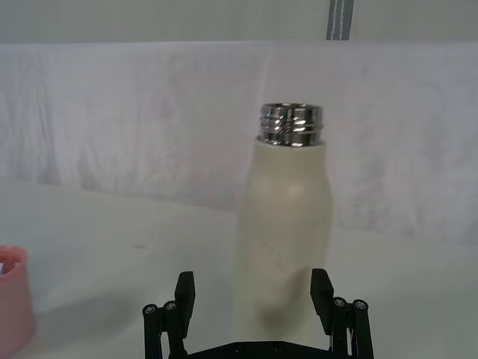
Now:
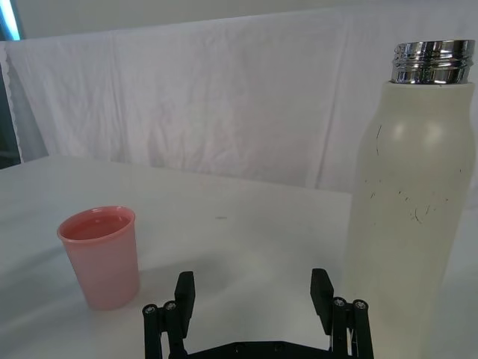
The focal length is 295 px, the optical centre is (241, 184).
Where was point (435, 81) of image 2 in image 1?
[292, 144]
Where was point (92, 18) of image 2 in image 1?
[20, 25]
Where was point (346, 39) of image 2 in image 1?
[269, 71]
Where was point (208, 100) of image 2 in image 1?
[140, 122]
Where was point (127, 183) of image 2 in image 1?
[48, 207]
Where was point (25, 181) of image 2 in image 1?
out of view
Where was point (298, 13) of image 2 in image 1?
[225, 44]
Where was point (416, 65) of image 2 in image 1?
[276, 128]
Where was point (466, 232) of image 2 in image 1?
[370, 255]
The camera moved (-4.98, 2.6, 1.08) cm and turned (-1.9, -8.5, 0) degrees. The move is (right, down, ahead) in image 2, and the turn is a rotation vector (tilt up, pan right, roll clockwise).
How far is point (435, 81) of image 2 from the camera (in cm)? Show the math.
Match in image 1: (292, 144)
Lens distortion: small
Corrected for the turn = (292, 144) rotated by (1.9, 8.5, 0) degrees = (339, 132)
Parallax in x = 339 - 435 = -96 px
Pixels from centre = 339 - 241 = 98 px
Depth = (focal length · move right - pixels from centre · move ahead) / parallax = (295 · (-4.98) - 98 · 1.08) / (-96) = (-1469.1 - 105.84) / (-96) = -1574.94 / (-96) = 16.4 cm
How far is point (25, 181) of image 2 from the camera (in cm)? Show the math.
Match in image 1: out of view, so can't triangulate
Depth by eye ≈ 61.6 cm
